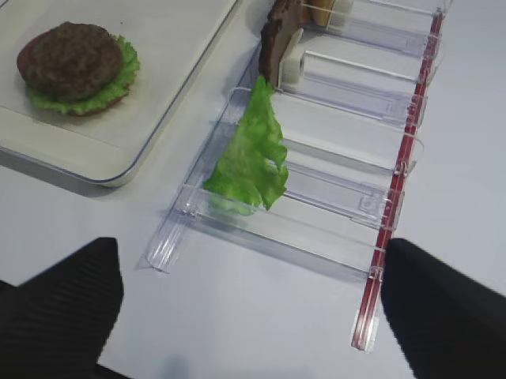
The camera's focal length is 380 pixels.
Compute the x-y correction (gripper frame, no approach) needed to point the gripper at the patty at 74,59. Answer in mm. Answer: left by 172 mm; up by 36 mm
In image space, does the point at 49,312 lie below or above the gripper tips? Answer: below
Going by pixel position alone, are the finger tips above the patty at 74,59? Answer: no
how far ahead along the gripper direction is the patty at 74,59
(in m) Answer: 0.288 m
